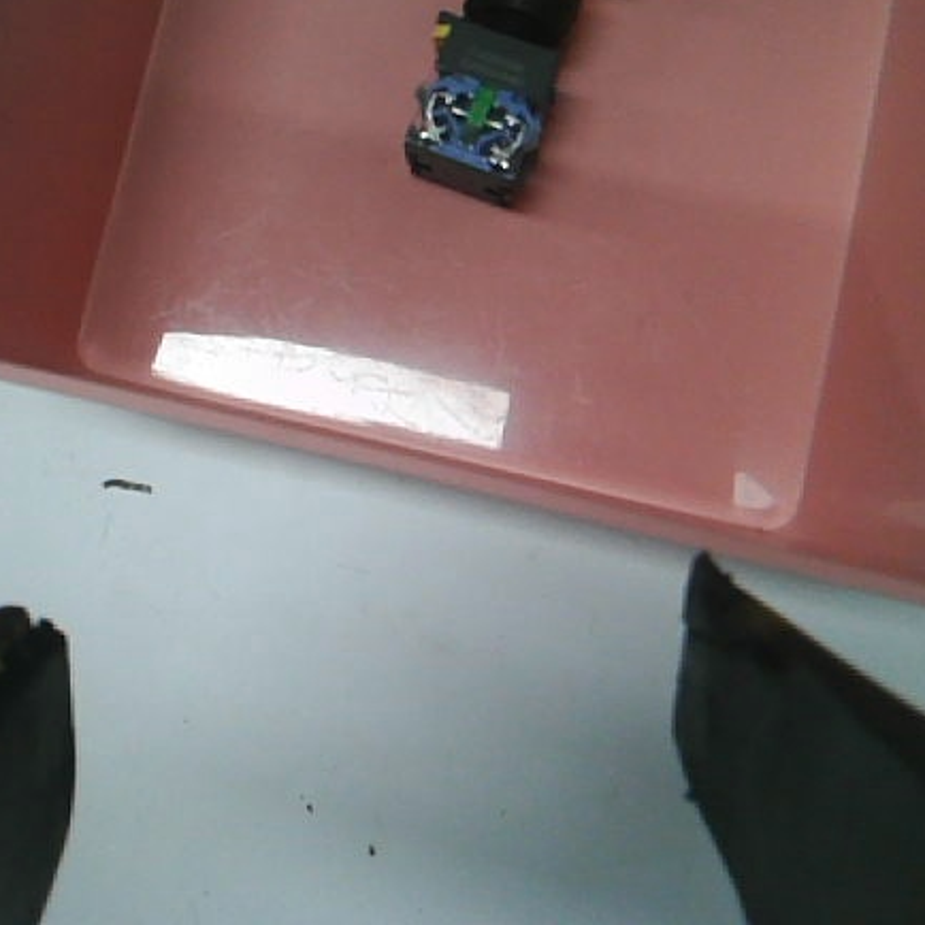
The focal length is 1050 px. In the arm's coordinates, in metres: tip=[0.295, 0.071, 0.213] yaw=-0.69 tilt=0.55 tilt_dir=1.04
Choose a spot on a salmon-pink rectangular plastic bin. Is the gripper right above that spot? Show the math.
Salmon-pink rectangular plastic bin: at (740, 333)
Where the gripper would land: (436, 620)
Gap right in the picture: about 0.092 m
Gap up in the picture: about 0.081 m
Picture right, in the arm's axes = (cos(yaw), sin(yaw)) = (cos(-0.69), sin(-0.69)) = (0.771, -0.637)
Picture up, in the arm's axes = (-sin(yaw), cos(yaw)) = (0.637, 0.771)
Move = gap right * picture right + gap up * picture up = 0.092 * (0.771, -0.637) + 0.081 * (0.637, 0.771) = (0.123, 0.004) m
New position = tip + move = (0.295, 0.071) + (0.123, 0.004) = (0.418, 0.075) m
Distance to move = sqrt(0.123^2 + 0.004^2) = 0.123 m
Lined up (within 0.02 m)? 0.123 >= 0.02, so no
